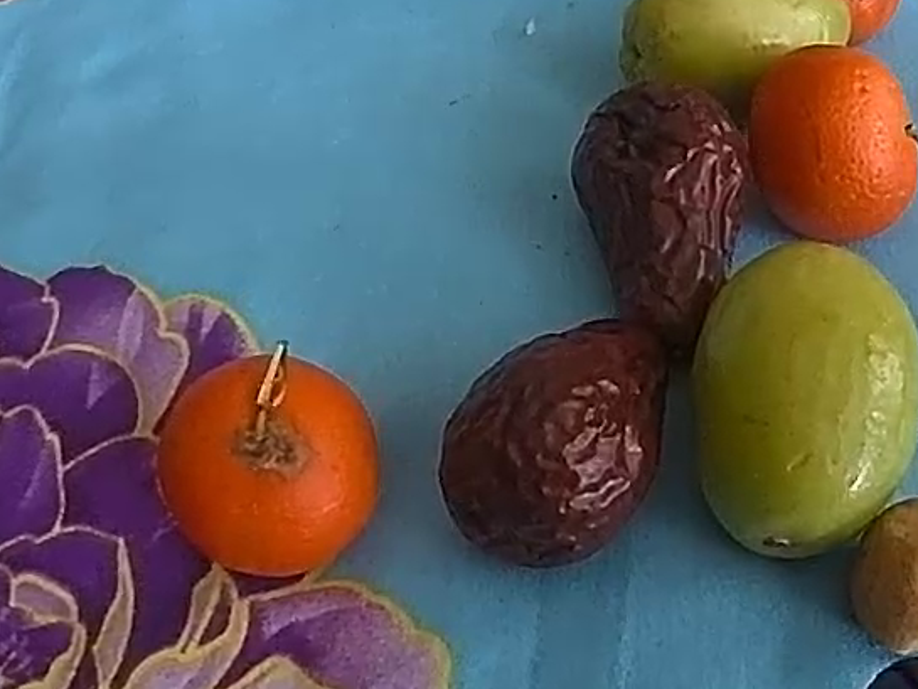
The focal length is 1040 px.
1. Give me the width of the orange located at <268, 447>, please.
3.5 cm
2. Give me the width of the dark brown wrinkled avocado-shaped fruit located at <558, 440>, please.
3.3 cm
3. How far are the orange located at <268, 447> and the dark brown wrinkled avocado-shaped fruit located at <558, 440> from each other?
4.4 cm
